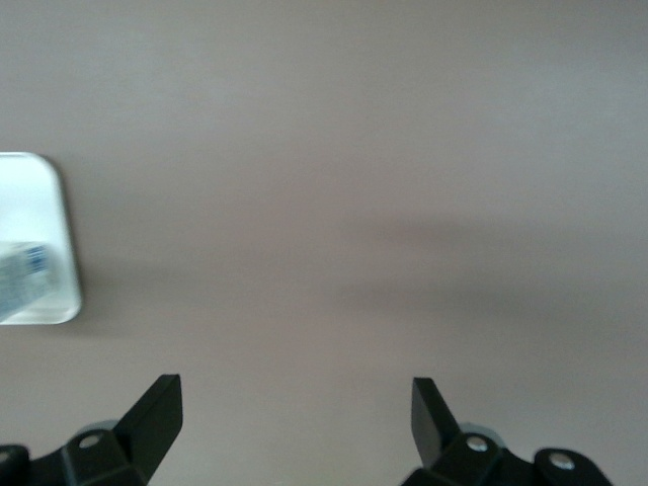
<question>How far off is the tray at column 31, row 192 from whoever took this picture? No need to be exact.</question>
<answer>From the viewpoint of this photo, the tray at column 31, row 192 is 48 cm away.</answer>
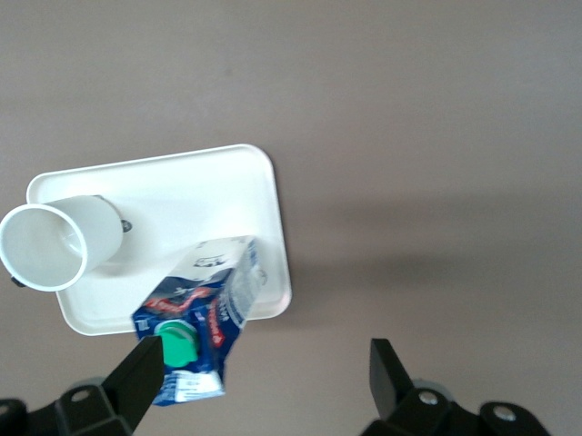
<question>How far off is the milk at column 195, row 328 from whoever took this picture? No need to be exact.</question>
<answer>From the viewpoint of this photo, the milk at column 195, row 328 is 26 cm away.</answer>
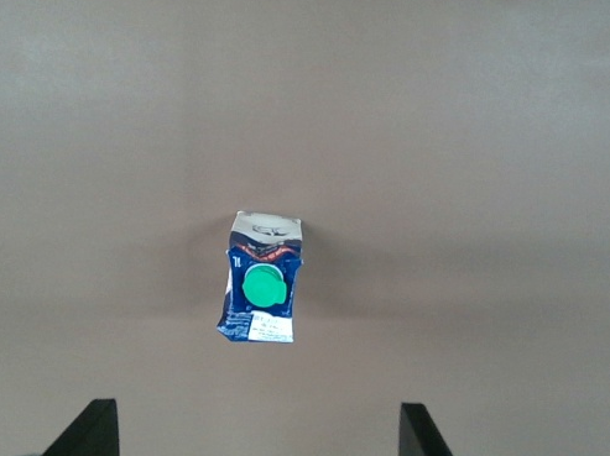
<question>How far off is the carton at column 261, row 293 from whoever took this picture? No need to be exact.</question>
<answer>From the viewpoint of this photo, the carton at column 261, row 293 is 38 cm away.</answer>
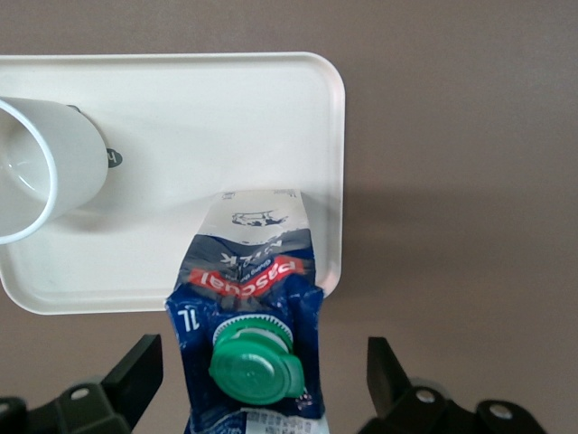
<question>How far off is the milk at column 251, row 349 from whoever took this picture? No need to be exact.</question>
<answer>From the viewpoint of this photo, the milk at column 251, row 349 is 12 cm away.</answer>
